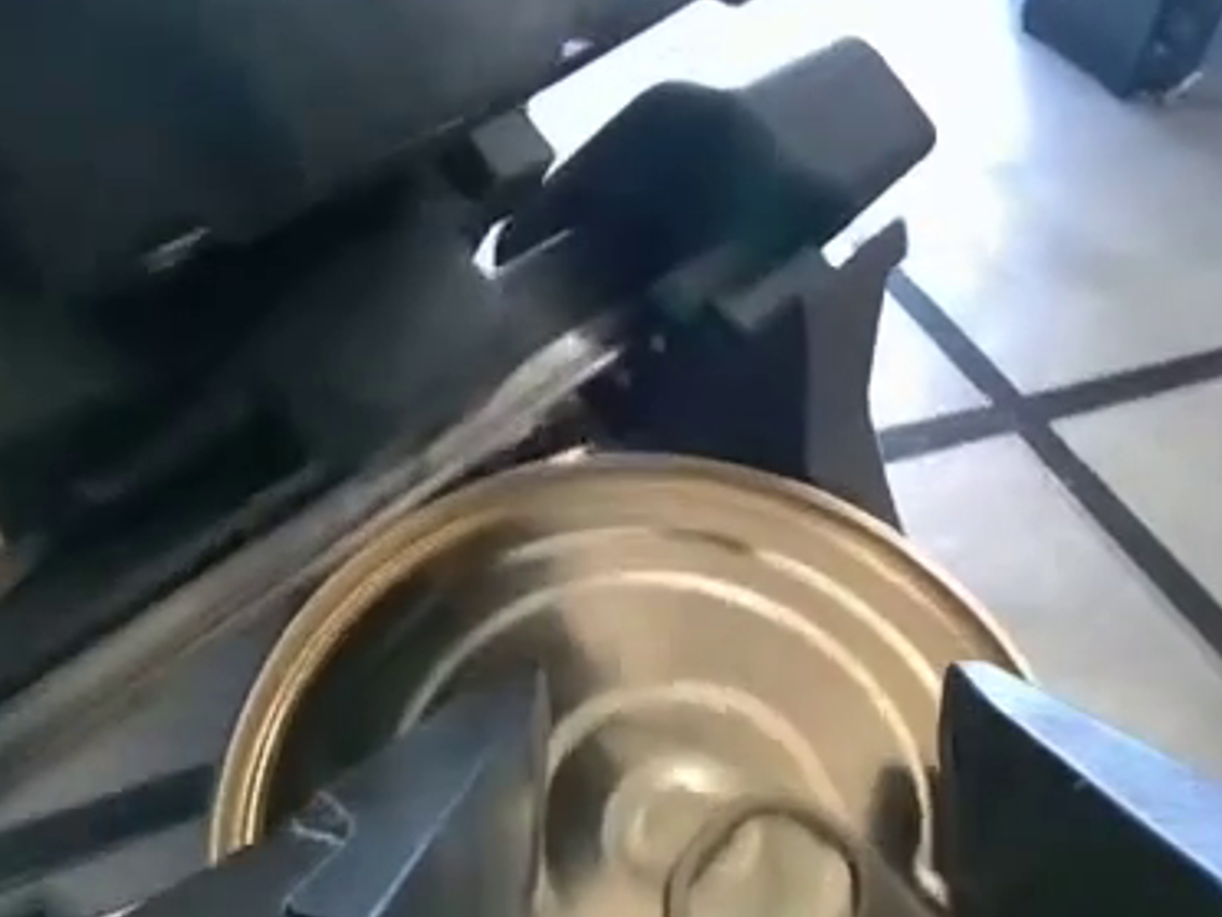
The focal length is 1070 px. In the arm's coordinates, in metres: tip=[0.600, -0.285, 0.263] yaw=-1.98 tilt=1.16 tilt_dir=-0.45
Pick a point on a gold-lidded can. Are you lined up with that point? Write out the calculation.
Gold-lidded can: at (612, 593)
Going straight down, the gripper lands at: (766, 753)
Offset right in the picture ≈ -0.017 m
Offset up in the picture ≈ 0.016 m
Picture right, in the arm's axes = (cos(yaw), sin(yaw)) = (cos(-1.98), sin(-1.98)) = (-0.398, -0.917)
Picture up, in the arm's axes = (-sin(yaw), cos(yaw)) = (0.917, -0.398)
Move = offset right × picture right + offset up × picture up = -0.017 × (-0.398, -0.917) + 0.016 × (0.917, -0.398) = (0.021, 0.009) m
Target = tip + move = (0.600, -0.285) + (0.021, 0.009) = (0.621, -0.276) m
Distance to move = √(0.021² + 0.009²) = 0.023 m
Lined up (within 0.02 m)? 0.023 ≥ 0.02, so no
